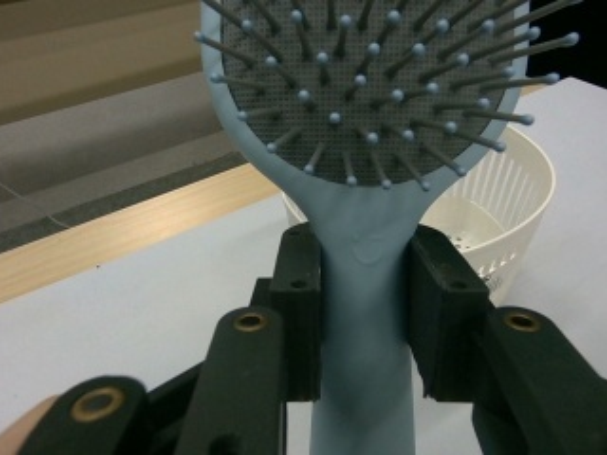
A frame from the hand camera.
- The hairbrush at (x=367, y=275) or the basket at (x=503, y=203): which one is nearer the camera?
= hairbrush
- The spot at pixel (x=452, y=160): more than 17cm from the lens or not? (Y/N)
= N
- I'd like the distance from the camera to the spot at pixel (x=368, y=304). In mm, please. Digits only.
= 92
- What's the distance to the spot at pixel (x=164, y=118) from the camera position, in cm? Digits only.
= 204.8
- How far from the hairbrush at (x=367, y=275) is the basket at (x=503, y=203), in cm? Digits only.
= 23.4
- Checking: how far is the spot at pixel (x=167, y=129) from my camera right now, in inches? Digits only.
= 77.2
